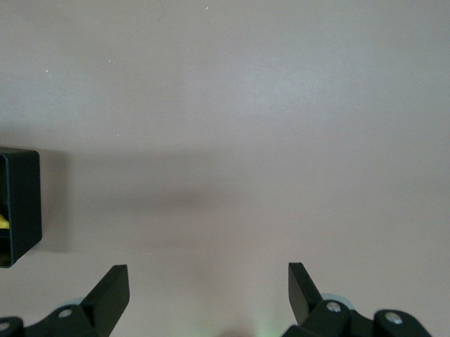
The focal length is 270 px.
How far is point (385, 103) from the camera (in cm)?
57.4
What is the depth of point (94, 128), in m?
0.600
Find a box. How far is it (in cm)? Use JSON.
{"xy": [20, 203], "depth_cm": 55.3}
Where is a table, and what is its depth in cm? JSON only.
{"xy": [208, 288], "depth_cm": 66.9}
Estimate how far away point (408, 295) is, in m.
0.658
